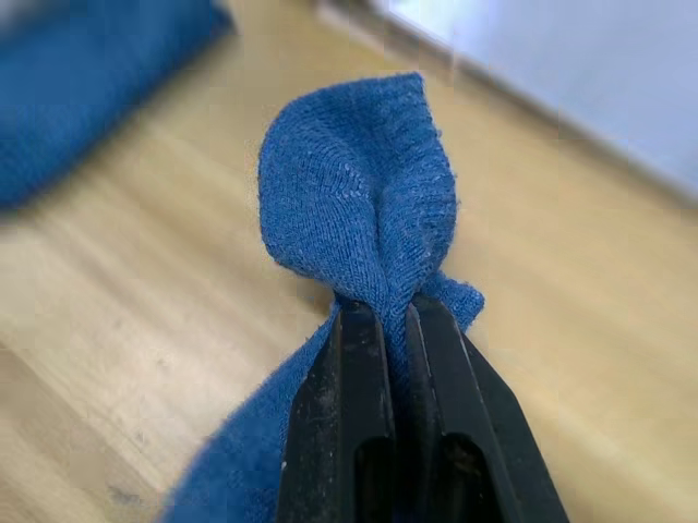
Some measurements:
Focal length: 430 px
foreground pick, the point at x=592, y=372 vs the point at x=68, y=459 = the point at x=68, y=459
the point at x=640, y=342 vs the point at x=148, y=479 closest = the point at x=148, y=479
range to the point at x=350, y=207 = 10.5 centimeters
